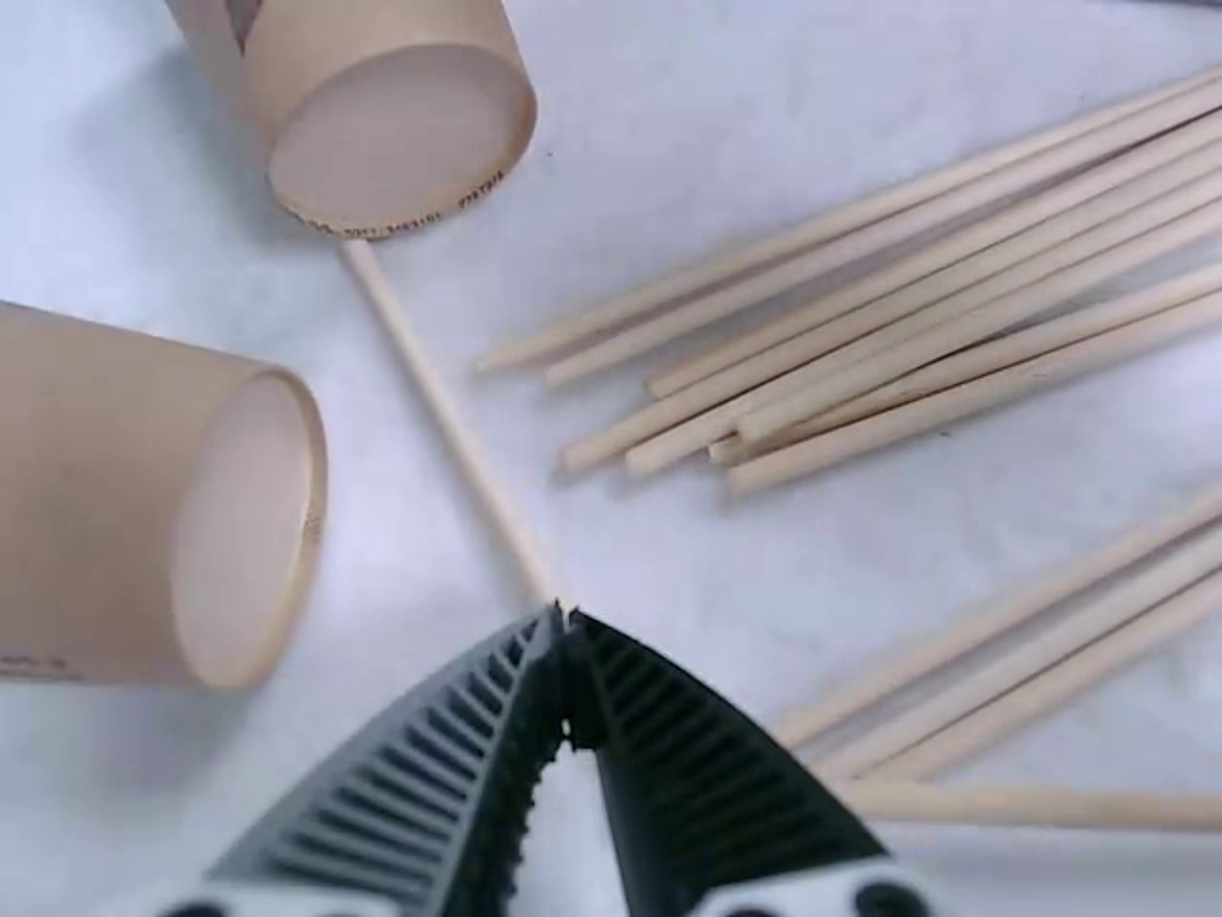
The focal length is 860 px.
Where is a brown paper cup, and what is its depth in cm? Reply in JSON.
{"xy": [163, 467], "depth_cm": 11.5}
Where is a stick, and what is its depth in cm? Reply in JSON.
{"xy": [516, 535], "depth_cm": 16.3}
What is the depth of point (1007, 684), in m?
0.142
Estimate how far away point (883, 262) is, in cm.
16.7
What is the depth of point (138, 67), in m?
0.214
